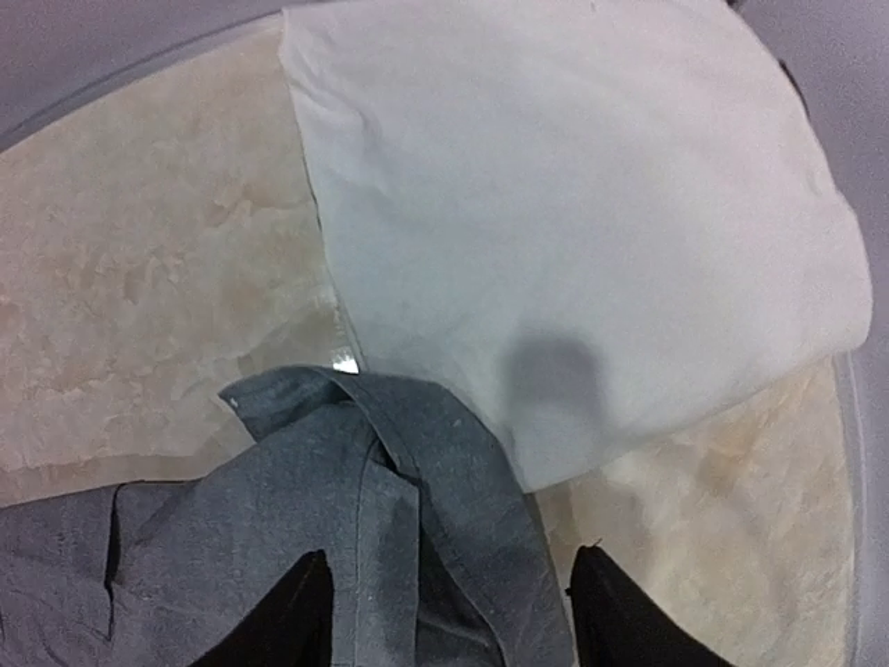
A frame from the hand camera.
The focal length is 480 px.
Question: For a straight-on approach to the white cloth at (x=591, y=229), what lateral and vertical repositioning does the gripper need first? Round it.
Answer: right 6 centimetres / up 5 centimetres

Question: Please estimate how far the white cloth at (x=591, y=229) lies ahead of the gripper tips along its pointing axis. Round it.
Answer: about 13 centimetres

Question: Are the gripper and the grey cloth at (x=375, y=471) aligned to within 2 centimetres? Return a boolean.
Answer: false

